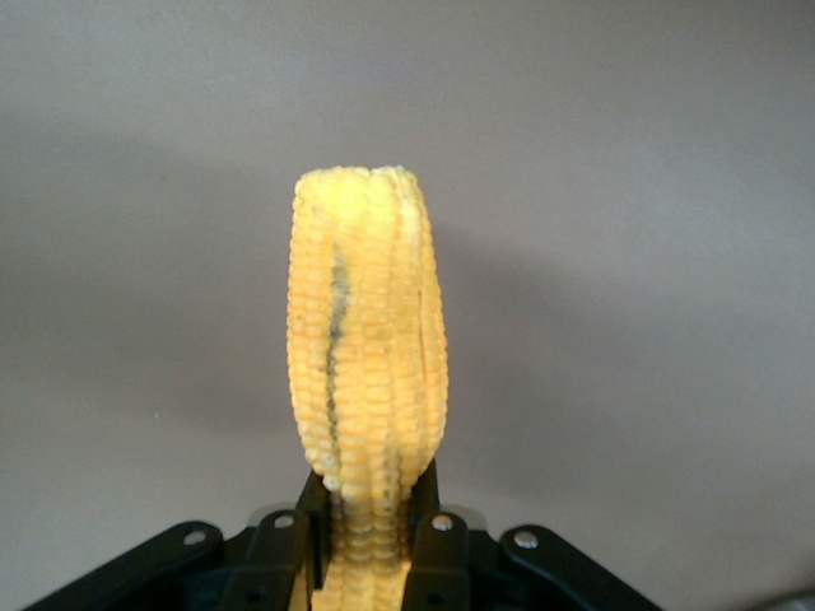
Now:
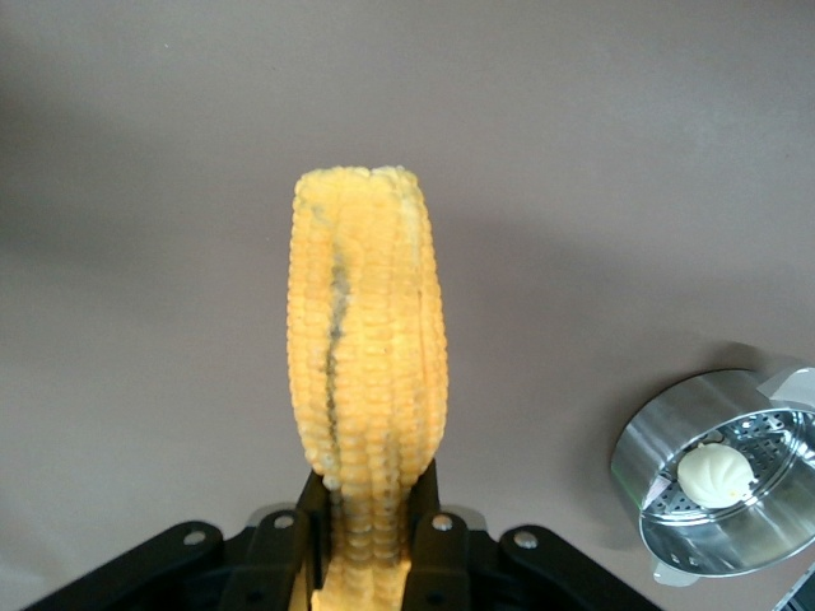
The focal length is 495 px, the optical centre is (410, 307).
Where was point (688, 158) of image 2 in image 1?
[777, 306]
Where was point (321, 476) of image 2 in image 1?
on the gripper
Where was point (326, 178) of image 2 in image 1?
moved
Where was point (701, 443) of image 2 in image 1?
out of view
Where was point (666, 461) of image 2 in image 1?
out of view
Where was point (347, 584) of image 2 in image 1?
moved
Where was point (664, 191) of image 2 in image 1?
[743, 350]
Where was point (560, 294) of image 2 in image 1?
[594, 492]
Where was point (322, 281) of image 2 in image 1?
moved
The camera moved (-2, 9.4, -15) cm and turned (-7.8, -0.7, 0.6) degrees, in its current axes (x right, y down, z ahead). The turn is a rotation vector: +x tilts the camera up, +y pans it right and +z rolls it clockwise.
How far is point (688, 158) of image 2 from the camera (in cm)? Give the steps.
In image 1: (777, 306)
Lens distortion: small
With the camera's turn undone = (777, 306) rotated by (7.8, 0.7, -0.6) degrees = (790, 234)
Disparity in x = 790 − 688 = 102 px
Pixels from centre = 790 − 410 = 380 px
Depth = (focal length × move right − pixels from centre × move ahead) ÷ disparity = (495 × (-2) − 380 × (-15)) ÷ 102 = (-990 − (-5700)) ÷ 102 = 4710 ÷ 102 = 46.2 cm
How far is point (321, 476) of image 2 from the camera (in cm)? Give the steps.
In image 1: it moves with the camera, so can't triangulate
Depth ≈ 13.8 cm
